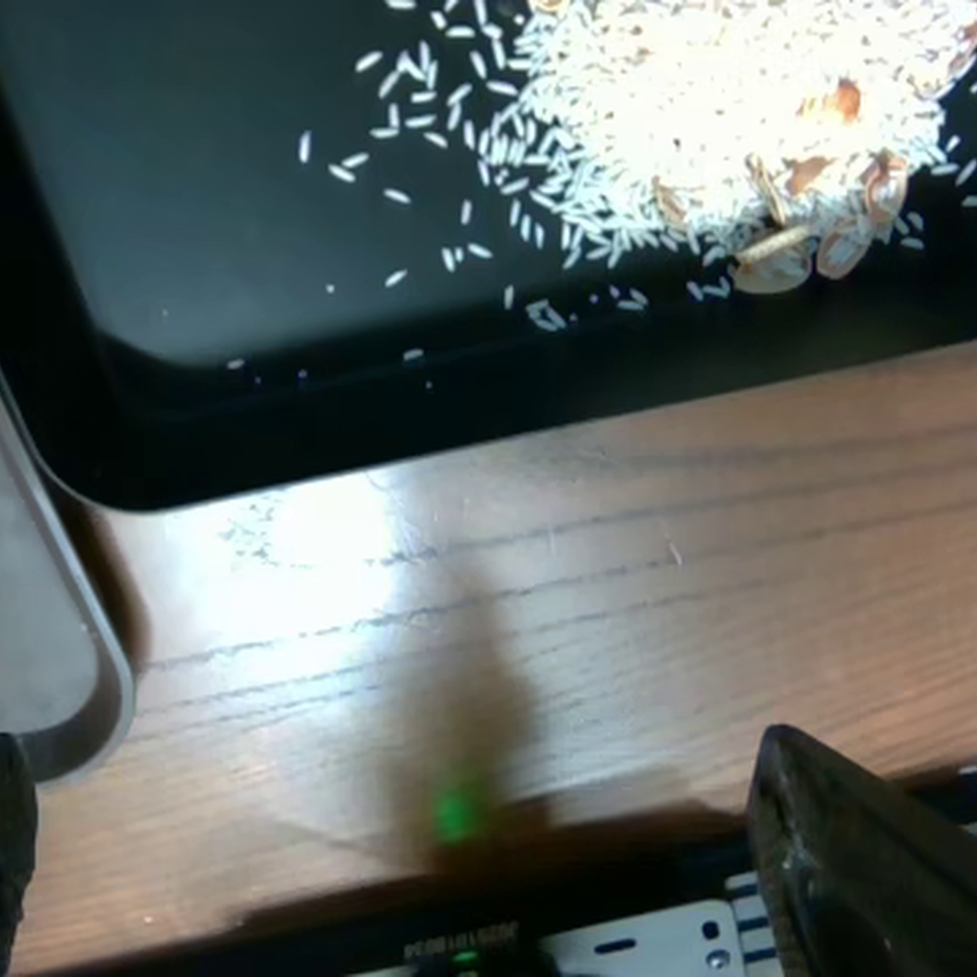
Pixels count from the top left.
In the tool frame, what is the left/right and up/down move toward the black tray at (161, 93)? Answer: left by 5.3 cm and up by 6.9 cm
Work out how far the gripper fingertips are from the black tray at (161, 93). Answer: approx 18.4 cm
